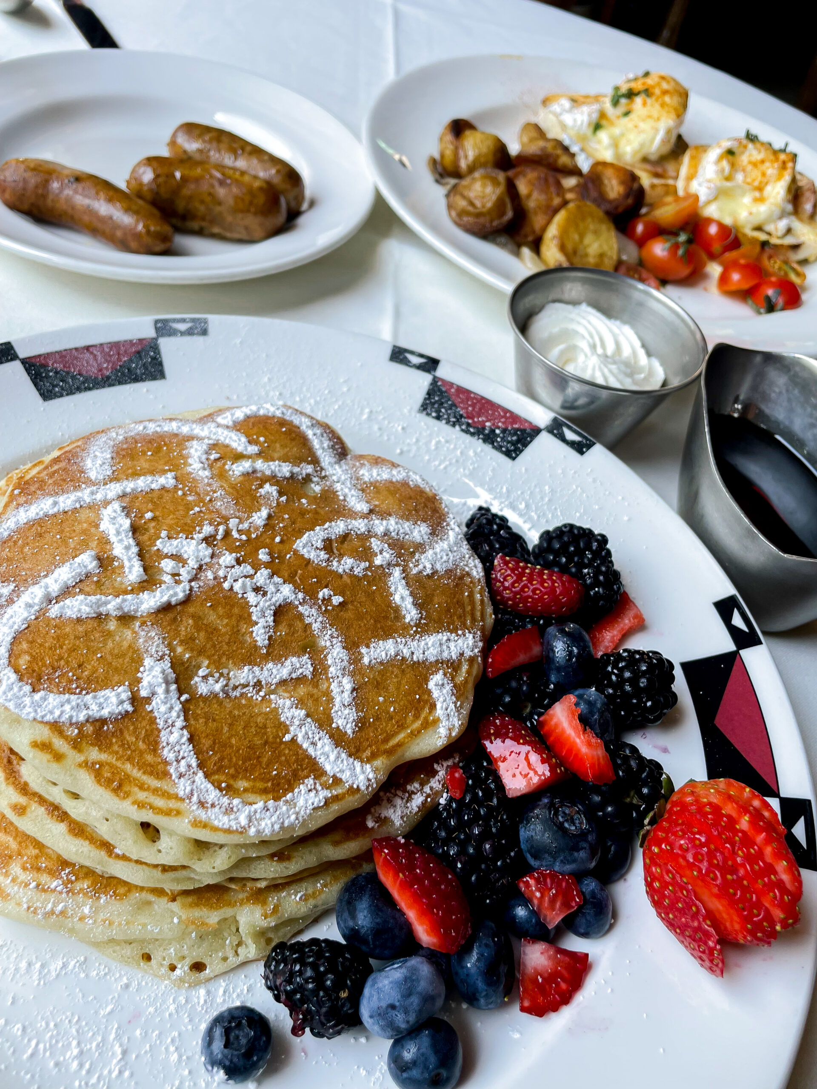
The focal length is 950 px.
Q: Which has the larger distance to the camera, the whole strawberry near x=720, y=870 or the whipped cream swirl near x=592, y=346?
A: The whipped cream swirl is the farther one.
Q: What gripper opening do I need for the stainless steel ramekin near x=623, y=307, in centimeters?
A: 6.6 cm
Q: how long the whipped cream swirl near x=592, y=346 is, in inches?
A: Maybe 1.9 in.
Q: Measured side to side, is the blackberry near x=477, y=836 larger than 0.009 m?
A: Yep
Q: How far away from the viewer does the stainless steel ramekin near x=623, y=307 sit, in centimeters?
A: Around 32.8 cm.
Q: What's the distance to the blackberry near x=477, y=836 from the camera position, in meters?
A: The camera is 0.214 m from the blackberry near x=477, y=836.
